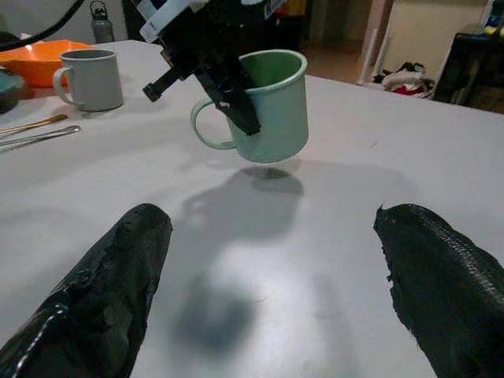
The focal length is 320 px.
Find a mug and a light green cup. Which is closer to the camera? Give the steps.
Mug: pixel (91, 71), depth: about 45.5 cm
Light green cup: pixel (277, 70), depth: about 31.5 cm
Compare the depths: 31.5 < 45.5
Closer: light green cup
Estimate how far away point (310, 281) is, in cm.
24.3
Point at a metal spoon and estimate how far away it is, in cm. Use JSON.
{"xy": [72, 129], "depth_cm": 43.8}
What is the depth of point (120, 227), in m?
0.080
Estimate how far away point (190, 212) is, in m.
0.306
